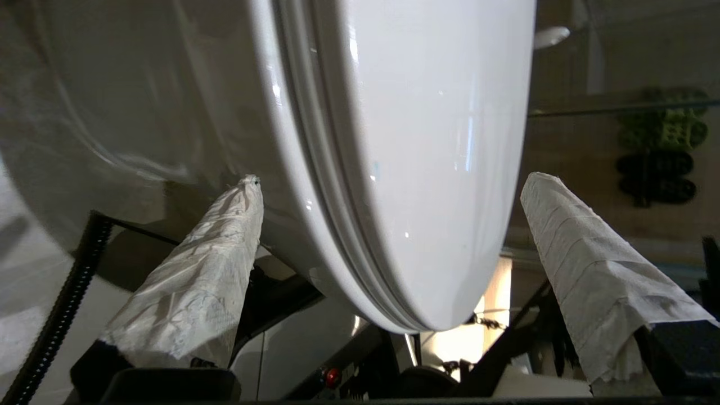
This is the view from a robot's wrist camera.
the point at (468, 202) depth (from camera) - 29.1 centimeters.
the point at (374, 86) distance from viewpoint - 17.1 centimeters.
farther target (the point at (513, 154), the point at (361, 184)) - The point at (513, 154).
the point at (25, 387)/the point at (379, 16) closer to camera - The point at (379, 16).
